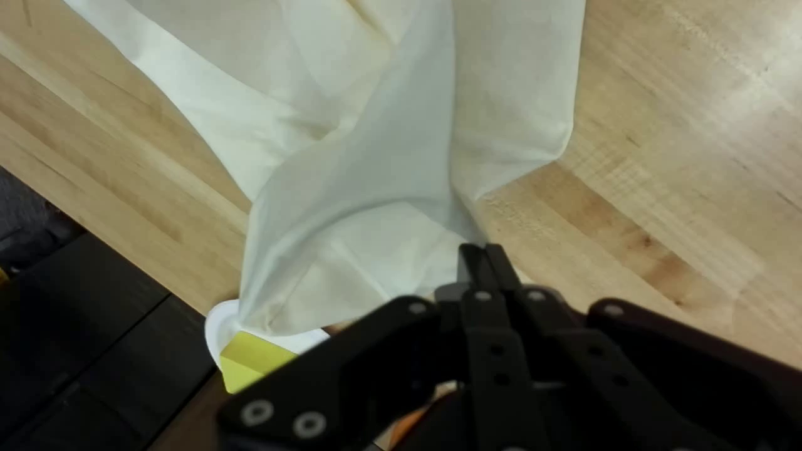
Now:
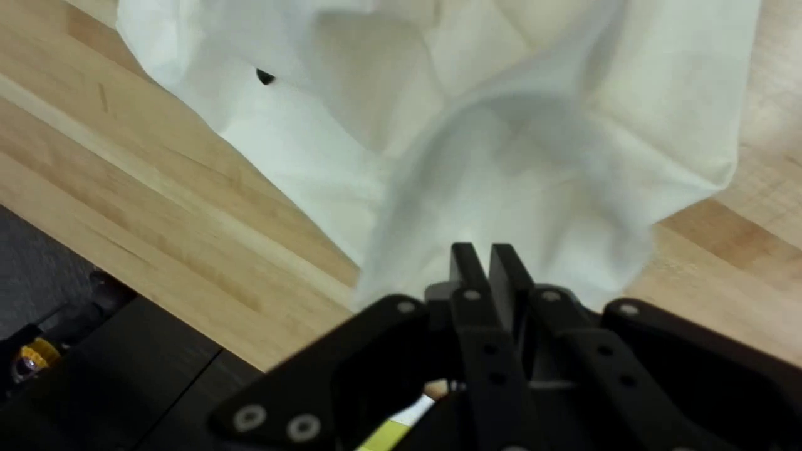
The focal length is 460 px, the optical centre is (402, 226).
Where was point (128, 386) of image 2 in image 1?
[78, 316]
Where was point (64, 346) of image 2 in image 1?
[13, 270]
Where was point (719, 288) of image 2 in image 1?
[572, 252]
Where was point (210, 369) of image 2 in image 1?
[163, 307]
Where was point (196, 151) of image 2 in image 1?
[117, 76]
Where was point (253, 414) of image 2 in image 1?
on the gripper
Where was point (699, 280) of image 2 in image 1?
[556, 244]
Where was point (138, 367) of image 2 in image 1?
[89, 298]
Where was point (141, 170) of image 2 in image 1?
[65, 89]
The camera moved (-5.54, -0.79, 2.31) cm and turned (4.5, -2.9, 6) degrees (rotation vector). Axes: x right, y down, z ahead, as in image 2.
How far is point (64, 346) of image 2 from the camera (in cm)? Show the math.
In image 1: (13, 270)
Lens distortion: small
Corrected for the turn = (13, 270) rotated by (-4.5, 2.9, -6) degrees = (55, 343)
Parallax in x = 55 - 64 = -9 px, too small to triangulate
Depth by eye: about 216.1 cm
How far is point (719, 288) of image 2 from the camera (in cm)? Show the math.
In image 1: (572, 252)
Lens distortion: small
Corrected for the turn = (572, 252) rotated by (-4.5, 2.9, -6) degrees = (604, 270)
Parallax in x = 604 - 719 = -115 px
Pixels from centre = 604 - 402 = 202 px
Depth = (focal length * move right - pixels from centre * move ahead) / parallax = (460 * (-5.54) - 202 * 2.31) / (-115) = (-2548.4 - 466.62) / (-115) = -3015.02 / (-115) = 26.2 cm
